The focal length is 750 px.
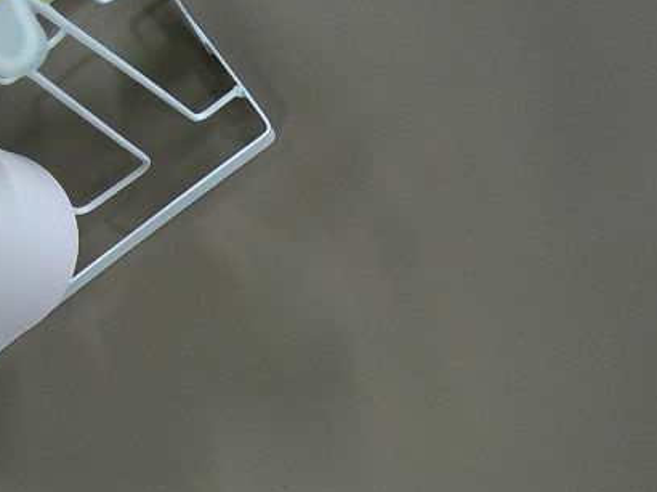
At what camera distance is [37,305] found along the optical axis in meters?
0.27

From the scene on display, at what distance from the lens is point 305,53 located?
378 mm

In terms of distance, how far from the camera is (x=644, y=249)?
34.7cm

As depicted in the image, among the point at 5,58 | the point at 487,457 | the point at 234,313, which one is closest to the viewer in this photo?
the point at 5,58

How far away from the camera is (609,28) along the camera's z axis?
36.4 centimetres

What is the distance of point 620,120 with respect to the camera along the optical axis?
35.7 cm

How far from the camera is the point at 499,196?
1.173 feet

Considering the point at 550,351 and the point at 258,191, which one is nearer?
the point at 550,351

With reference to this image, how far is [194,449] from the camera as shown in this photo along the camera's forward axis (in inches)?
13.97

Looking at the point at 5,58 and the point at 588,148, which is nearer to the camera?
the point at 5,58

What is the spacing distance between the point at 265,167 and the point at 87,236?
9.5 centimetres

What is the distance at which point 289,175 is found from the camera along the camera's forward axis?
370mm

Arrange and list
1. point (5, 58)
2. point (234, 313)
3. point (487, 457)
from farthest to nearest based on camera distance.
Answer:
1. point (234, 313)
2. point (487, 457)
3. point (5, 58)

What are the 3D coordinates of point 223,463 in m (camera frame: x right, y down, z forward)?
(-0.050, 0.104, 0.352)

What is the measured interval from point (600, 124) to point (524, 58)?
48mm

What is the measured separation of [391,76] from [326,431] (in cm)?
17.6

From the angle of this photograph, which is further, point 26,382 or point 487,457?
point 26,382

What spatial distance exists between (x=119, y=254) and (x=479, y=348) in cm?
18.1

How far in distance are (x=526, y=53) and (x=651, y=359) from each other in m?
0.16

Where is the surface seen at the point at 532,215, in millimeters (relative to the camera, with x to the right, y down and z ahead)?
(97, -14, 355)

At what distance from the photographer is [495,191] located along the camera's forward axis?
0.36 meters

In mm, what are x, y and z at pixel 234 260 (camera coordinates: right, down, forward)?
(-46, 7, 366)

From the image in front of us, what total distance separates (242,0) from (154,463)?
0.766ft
